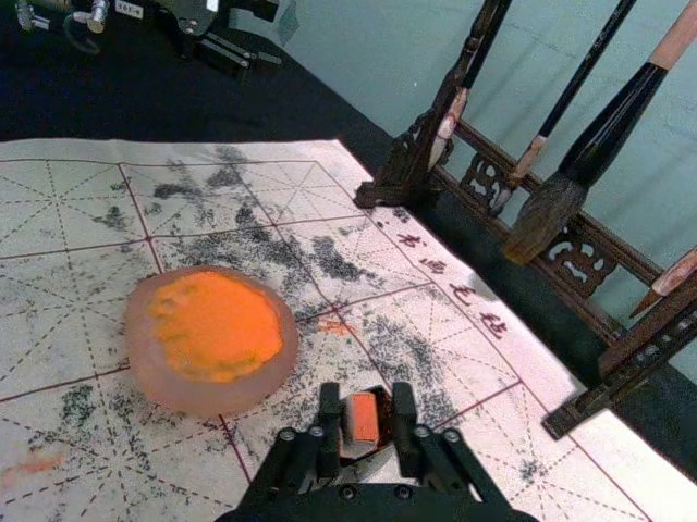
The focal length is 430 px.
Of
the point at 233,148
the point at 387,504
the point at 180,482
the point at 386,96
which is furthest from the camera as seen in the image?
the point at 386,96

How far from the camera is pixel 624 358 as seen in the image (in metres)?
0.26

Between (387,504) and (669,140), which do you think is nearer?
(387,504)

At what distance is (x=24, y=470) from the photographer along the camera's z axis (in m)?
0.18

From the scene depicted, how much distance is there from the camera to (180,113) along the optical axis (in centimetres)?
45.6

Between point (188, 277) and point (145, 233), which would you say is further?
point (145, 233)

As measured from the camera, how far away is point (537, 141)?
29.7 cm

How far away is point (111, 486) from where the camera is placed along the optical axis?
181 mm

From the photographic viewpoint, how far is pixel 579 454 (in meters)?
0.27

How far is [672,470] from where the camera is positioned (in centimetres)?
27.5

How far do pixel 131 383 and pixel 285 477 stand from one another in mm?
138

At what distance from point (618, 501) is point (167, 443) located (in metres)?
0.25

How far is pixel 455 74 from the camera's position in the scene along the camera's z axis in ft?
1.18

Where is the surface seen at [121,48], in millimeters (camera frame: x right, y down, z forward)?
(-286, -272, 542)

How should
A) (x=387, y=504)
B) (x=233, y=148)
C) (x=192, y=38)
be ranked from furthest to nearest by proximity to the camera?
1. (x=233, y=148)
2. (x=192, y=38)
3. (x=387, y=504)

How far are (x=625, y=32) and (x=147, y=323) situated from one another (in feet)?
1.42

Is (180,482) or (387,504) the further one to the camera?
(180,482)

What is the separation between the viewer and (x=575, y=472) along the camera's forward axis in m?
0.25

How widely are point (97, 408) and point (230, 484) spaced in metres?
0.07

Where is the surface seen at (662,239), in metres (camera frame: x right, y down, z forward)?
(0.269, -0.018, 0.360)

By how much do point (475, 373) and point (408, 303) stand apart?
0.07m

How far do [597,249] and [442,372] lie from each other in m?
0.13

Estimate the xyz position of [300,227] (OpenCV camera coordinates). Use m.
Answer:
(-0.039, -0.028, 0.363)
